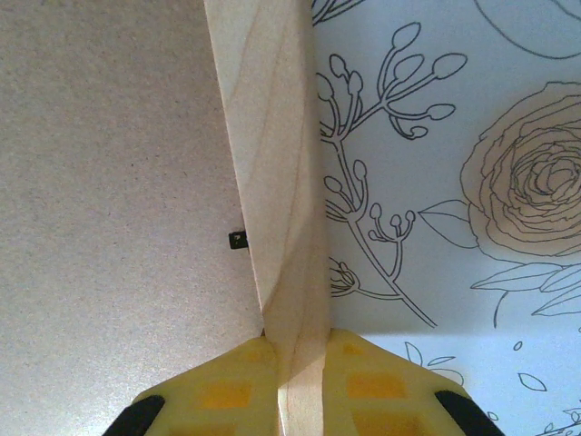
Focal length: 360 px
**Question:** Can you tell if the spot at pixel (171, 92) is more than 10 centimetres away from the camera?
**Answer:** No

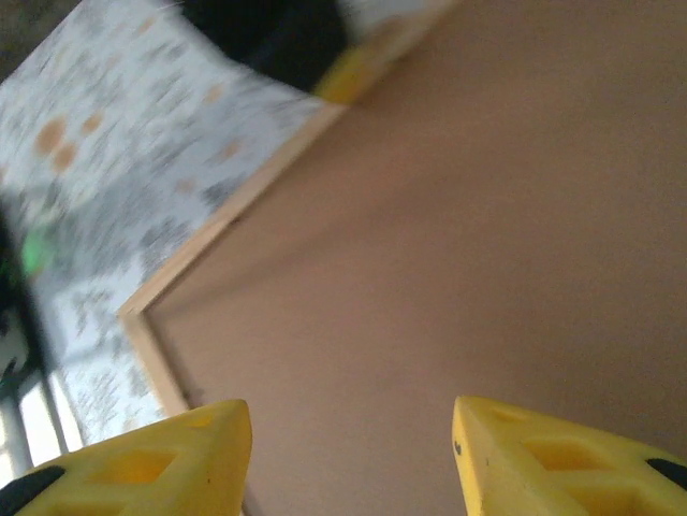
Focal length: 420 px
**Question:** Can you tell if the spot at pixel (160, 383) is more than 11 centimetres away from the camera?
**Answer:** Yes

